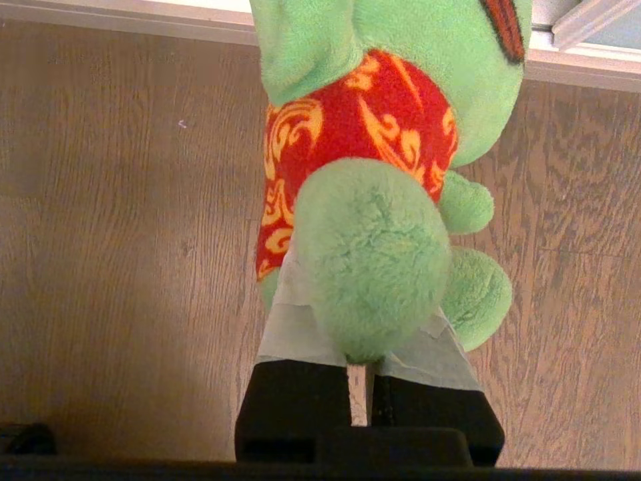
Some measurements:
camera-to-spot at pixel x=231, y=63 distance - 552 millimetres
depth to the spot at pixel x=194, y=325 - 567 millimetres
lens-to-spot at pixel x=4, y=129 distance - 538 millimetres
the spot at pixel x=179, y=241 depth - 560 millimetres
